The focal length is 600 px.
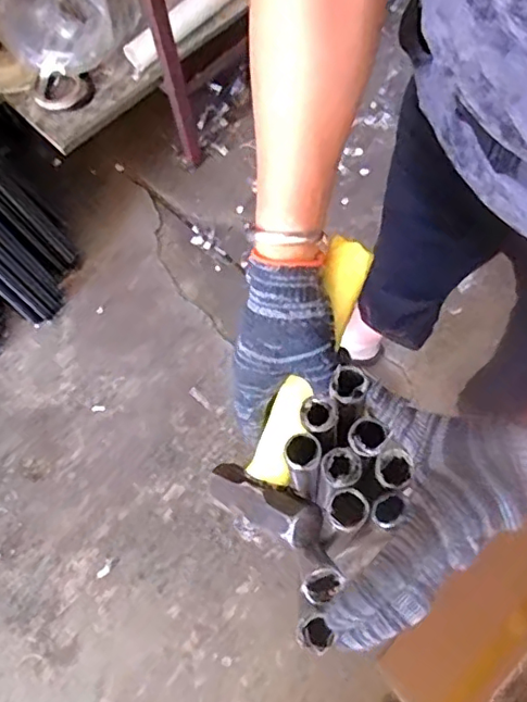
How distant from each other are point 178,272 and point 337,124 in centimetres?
95.9

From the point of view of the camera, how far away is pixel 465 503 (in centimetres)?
32.5

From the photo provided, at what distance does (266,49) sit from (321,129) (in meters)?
0.056

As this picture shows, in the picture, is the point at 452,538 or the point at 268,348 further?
the point at 268,348

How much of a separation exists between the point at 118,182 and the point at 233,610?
95.0 centimetres

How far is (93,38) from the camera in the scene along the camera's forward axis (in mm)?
1138

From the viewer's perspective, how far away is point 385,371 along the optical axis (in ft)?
4.112

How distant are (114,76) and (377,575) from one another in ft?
3.787

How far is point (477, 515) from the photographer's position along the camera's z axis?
32.4 centimetres

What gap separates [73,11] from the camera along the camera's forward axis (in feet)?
3.841

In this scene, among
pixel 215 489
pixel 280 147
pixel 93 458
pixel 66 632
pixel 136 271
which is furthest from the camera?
pixel 136 271

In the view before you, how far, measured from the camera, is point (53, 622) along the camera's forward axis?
1.120 metres

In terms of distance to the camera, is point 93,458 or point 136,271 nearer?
point 93,458

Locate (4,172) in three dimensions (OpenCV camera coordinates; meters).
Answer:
(-0.496, -0.340, 1.232)

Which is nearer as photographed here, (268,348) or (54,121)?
(268,348)

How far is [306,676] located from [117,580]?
1.299 ft

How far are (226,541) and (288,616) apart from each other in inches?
7.17

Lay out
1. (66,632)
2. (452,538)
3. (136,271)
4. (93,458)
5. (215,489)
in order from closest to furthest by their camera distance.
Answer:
(452,538)
(215,489)
(66,632)
(93,458)
(136,271)

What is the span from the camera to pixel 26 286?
1.305 metres

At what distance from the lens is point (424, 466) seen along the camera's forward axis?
1.122ft

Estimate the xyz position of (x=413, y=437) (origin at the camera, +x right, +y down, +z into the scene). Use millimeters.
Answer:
(90, 52, 353)

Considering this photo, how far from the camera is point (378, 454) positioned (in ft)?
1.180

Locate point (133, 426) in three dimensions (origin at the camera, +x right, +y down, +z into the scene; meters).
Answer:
(-0.265, 0.157, 1.246)
